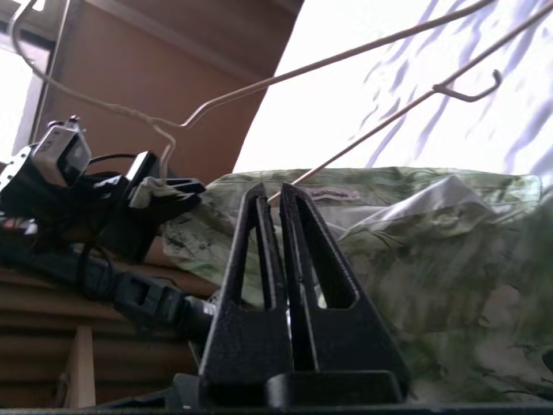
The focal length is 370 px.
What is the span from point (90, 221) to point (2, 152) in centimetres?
125.3

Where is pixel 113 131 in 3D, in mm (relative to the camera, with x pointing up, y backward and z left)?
(299, -1381, 644)

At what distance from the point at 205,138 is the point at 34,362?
1.208 meters

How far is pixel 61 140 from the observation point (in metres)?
0.333

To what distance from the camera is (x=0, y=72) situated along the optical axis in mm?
1191

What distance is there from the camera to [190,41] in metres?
1.437

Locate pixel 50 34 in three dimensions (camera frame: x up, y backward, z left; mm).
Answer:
(596, -1184, 777)

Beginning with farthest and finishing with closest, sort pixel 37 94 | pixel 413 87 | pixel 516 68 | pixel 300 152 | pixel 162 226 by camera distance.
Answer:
pixel 37 94 → pixel 300 152 → pixel 413 87 → pixel 516 68 → pixel 162 226

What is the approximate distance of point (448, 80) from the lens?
495mm

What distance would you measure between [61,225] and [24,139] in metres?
1.194

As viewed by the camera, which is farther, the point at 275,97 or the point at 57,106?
the point at 57,106

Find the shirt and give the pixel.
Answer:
[451,248]

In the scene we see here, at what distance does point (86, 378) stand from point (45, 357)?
44.9 cm

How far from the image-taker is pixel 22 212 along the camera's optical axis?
35.8 centimetres

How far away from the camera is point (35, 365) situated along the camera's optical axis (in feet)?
4.751

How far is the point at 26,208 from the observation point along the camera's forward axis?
1.161ft

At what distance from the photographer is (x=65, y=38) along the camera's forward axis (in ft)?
3.956

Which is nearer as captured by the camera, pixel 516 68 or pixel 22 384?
pixel 516 68
